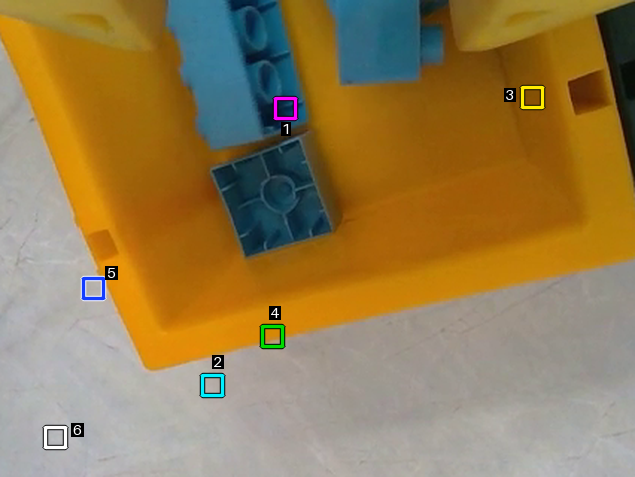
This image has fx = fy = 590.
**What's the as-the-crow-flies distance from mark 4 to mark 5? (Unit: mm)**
127 mm

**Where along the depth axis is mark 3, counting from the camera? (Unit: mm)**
136 mm

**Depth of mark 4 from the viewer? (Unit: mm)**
140 mm

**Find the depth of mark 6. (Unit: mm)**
264 mm

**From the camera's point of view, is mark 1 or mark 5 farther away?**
mark 5

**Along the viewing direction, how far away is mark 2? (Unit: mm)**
240 mm

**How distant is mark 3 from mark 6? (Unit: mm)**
245 mm

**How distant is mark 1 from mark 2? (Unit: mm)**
121 mm

